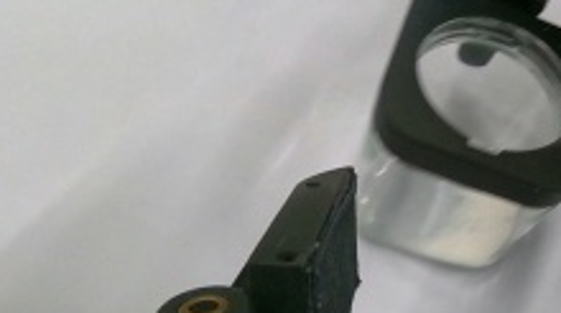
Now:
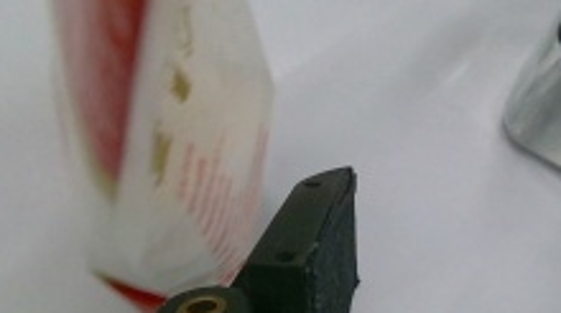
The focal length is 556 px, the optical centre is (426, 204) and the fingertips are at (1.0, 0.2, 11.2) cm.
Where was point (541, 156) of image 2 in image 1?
[398, 246]
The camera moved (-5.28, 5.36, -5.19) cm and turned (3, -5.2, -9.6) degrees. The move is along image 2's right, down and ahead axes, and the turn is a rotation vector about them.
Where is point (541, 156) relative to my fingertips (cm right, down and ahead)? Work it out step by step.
Same point in image 1: (398, 246)
Lens distortion: small
Without the rotation = (398, 246) rotated by (-3, 5.2, 9.6) degrees = (439, 274)
Shift in y = 274 - 156 = 118 px
Pixels from centre = 274 - 204 = 70 px
Depth = (focal length × move down - pixels from centre × move ahead) / shift = (556 × 5.36 - 70 × (-5.19)) / 118 = (2980.16 - (-363.3)) / 118 = 3343.46 / 118 = 28.3 cm
Right of the camera = (x - centre x) × depth / focal length = (541 - 426) × 28.3 / 556 = 5.9 cm
Down from the camera = (y - centre y) × depth / focal length = (156 - 204) × 28.3 / 556 = -2.4 cm
From the fingertips = (right, down, depth) - fingertips = (5.9, -2.4, 28.3) - (1.0, 0.2, 11.2) = (4.9, -2.6, 17.1) cm
Between the fingers? no
